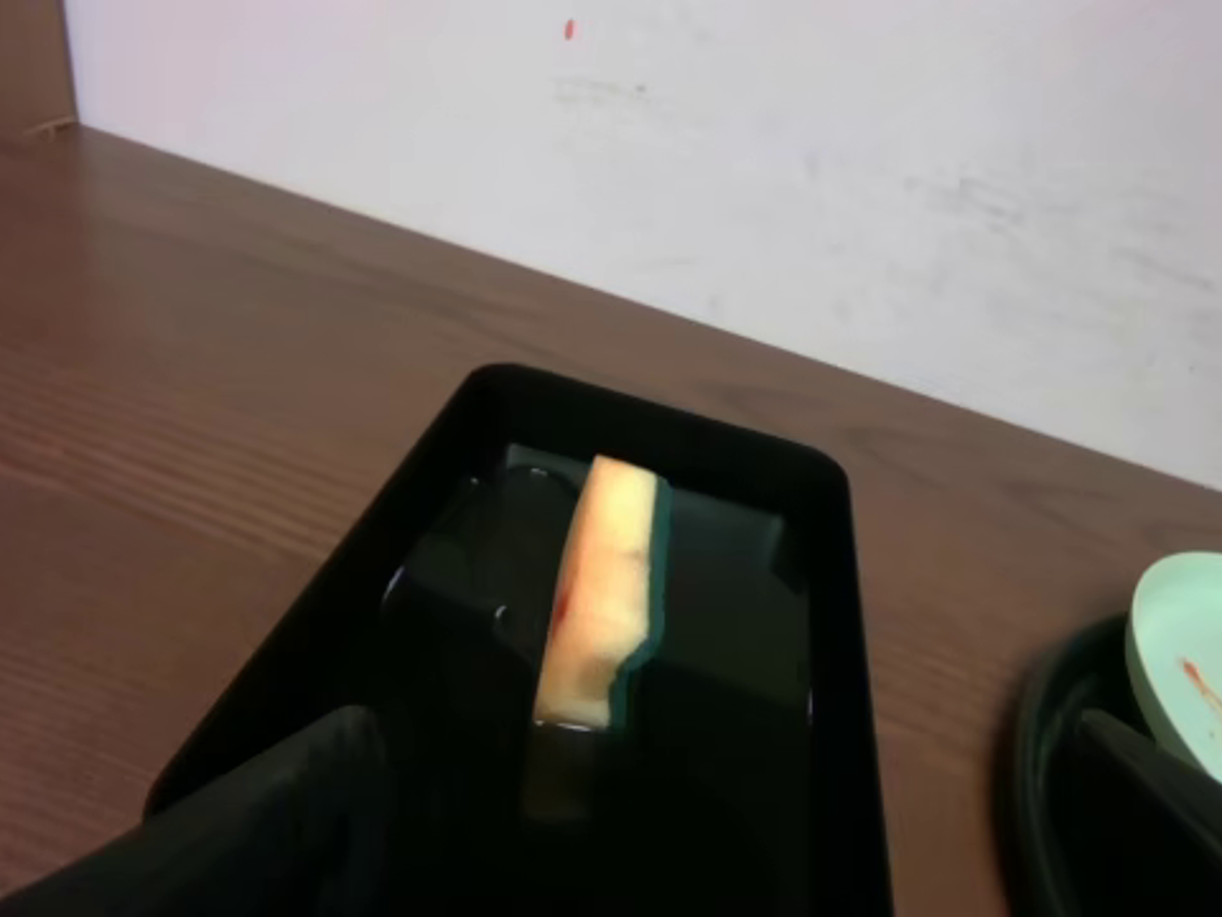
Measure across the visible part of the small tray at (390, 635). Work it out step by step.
Physical size ≈ 20.2 cm
Edges: (267, 637), (860, 642)
Size in pixels = sqrt((860 - 267)^2 + (642 - 637)^2) = 593 px
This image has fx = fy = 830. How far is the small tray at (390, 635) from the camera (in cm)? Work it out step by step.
Distance = focal length * physical size / size in pixels = 830 * 20.2 / 593 = 28.3 cm
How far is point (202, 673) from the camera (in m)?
0.267
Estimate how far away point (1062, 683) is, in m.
0.368
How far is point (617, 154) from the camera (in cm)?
55.7
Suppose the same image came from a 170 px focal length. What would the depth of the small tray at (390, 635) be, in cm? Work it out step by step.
Distance = focal length * physical size / size in pixels = 170 * 20.2 / 593 = 5.8 cm
